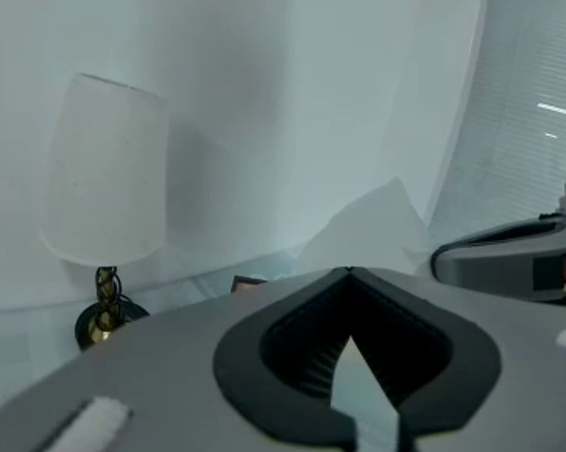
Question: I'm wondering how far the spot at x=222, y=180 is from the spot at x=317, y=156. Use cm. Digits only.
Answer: 29.3

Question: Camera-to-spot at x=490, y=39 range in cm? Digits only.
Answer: 48.2

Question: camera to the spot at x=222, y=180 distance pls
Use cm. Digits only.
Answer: 49.5

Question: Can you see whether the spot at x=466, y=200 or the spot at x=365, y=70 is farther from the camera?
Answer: spot at x=466, y=200

